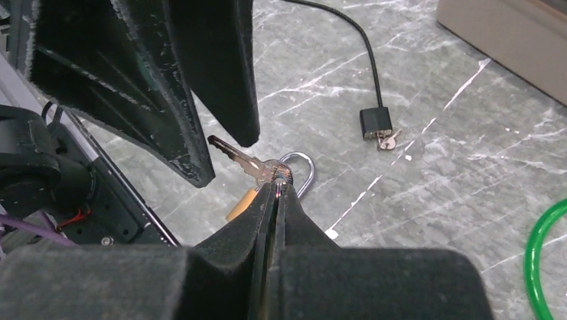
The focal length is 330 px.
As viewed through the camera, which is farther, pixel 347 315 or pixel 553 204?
pixel 553 204

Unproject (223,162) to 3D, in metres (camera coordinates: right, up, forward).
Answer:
(-0.072, -0.002, 0.405)

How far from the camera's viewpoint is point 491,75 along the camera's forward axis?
0.400 meters

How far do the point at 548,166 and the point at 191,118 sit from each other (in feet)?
1.333

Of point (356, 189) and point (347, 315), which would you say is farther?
point (356, 189)

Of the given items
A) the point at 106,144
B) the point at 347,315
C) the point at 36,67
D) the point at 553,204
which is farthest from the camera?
the point at 106,144

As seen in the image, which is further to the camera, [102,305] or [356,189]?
[356,189]

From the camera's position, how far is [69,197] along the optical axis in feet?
1.197

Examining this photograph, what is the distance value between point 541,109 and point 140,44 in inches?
17.66

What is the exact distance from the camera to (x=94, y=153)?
0.426 m

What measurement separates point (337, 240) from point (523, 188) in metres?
0.213

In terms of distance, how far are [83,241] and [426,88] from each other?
0.446 metres

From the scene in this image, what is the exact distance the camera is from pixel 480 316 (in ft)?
0.097

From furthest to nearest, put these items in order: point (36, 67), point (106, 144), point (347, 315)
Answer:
point (106, 144), point (36, 67), point (347, 315)

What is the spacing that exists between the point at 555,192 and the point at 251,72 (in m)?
0.377

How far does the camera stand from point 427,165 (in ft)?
1.236

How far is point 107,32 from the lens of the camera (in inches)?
4.74

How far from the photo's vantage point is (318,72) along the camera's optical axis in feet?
1.404

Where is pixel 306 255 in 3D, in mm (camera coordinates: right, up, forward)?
(2, -10, 33)

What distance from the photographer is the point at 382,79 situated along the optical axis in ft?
1.361

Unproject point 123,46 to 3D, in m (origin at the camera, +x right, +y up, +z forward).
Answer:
(-0.059, 0.042, 0.121)

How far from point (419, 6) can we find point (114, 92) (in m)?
0.438

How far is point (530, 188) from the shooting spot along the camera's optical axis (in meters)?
0.357
